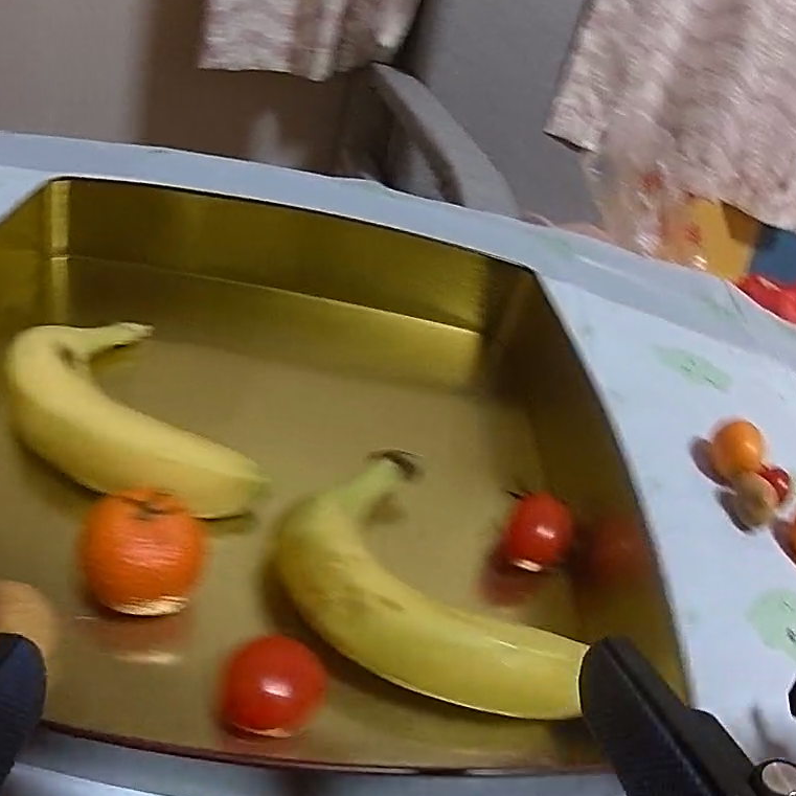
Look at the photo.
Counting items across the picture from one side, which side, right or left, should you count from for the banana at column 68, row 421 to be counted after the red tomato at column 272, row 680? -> right
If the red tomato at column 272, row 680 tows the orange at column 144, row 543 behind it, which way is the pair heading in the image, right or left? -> right
